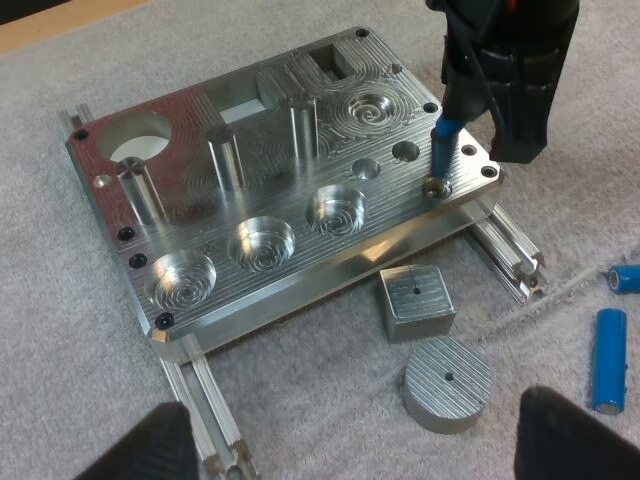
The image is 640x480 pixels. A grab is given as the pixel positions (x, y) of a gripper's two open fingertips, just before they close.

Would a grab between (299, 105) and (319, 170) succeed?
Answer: Yes

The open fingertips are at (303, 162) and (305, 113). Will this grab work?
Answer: Yes

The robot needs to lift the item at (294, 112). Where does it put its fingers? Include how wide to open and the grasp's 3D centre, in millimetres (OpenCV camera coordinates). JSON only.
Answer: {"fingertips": [[286, 165], [324, 112]], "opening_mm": 52, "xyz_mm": [-17, -74, 399]}

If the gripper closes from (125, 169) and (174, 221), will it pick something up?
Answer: Yes

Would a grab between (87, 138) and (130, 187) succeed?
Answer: No

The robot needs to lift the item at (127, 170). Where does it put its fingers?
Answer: [[112, 209], [174, 186]]

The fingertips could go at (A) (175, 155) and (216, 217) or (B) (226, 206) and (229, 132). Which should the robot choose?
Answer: B

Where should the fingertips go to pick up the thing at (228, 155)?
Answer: [[198, 174], [258, 161]]

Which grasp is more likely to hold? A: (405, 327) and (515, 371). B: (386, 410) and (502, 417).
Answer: B

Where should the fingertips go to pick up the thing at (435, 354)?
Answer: [[388, 367], [501, 415]]

